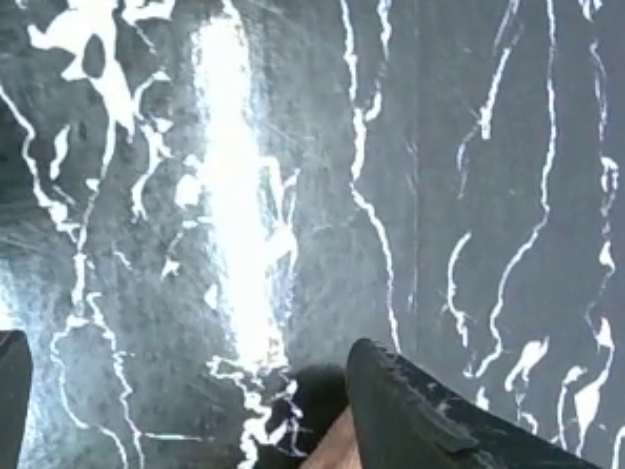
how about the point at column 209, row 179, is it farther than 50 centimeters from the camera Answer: no
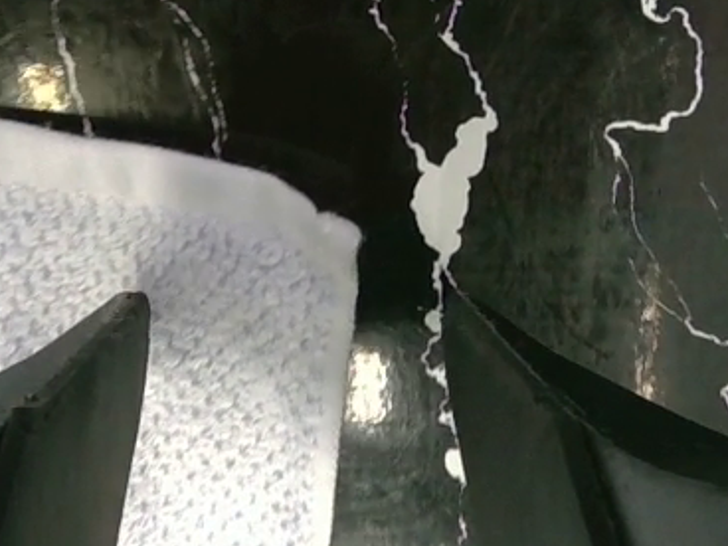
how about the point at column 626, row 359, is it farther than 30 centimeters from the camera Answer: no
